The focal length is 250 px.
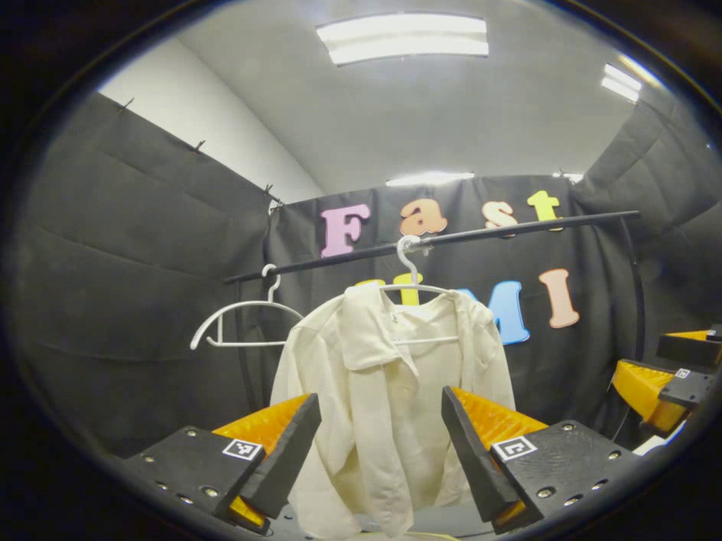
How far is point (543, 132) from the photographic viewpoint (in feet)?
5.710

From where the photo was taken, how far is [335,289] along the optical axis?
113.3 centimetres

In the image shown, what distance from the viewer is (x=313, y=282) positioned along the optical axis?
3.888ft

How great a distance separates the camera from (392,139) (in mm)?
2564

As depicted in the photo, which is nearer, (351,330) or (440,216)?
(351,330)

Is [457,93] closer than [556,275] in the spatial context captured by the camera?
No

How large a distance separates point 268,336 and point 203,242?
0.576 metres

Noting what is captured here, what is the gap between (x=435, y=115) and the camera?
210.3 cm

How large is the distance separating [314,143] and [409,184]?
1.944 m

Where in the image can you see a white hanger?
(243, 318)

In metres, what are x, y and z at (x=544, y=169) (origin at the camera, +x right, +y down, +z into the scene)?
(2.377, -1.533, 2.277)

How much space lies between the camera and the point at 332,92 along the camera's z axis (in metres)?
1.842

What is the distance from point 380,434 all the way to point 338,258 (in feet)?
1.162

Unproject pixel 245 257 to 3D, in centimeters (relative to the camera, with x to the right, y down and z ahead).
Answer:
(-60.2, -7.7, 117.1)

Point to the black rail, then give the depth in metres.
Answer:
[441,239], 0.402 metres

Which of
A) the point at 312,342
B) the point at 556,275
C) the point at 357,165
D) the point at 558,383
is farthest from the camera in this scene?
the point at 357,165

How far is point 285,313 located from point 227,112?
2169 millimetres

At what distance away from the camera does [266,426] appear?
0.308 feet

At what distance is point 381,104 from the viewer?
203.2 cm
